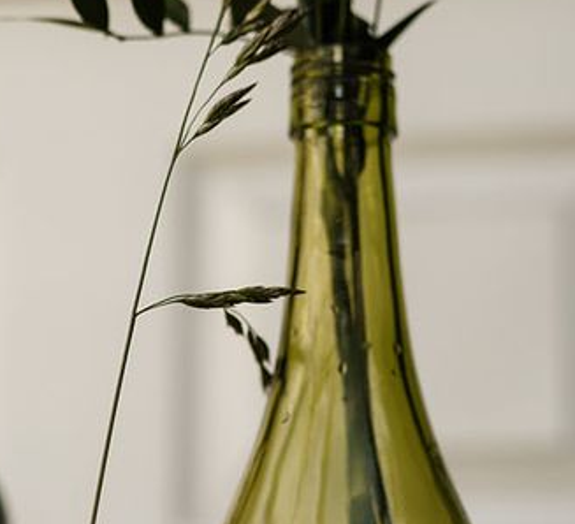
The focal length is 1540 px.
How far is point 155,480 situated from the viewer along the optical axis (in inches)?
40.9

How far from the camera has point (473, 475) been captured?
3.35 ft

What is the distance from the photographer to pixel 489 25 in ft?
3.55

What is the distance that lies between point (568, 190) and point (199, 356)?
0.28 metres

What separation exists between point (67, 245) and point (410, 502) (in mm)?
586

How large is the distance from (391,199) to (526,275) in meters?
0.50

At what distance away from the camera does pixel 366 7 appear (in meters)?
1.04

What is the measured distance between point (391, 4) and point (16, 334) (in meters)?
0.35

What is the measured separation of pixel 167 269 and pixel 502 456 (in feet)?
0.87

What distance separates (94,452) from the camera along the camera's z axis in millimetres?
1058

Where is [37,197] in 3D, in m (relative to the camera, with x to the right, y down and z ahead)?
(-0.18, -0.05, 1.10)

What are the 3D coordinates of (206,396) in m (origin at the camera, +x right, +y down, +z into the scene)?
(-0.06, 0.09, 1.06)

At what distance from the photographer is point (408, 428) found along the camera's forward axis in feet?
1.81

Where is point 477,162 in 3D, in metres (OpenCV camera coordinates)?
(0.13, -0.07, 1.07)

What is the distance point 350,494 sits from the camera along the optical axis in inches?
20.9

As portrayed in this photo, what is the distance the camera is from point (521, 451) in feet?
3.34

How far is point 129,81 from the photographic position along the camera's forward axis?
1103mm

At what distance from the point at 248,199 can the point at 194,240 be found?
0.05m
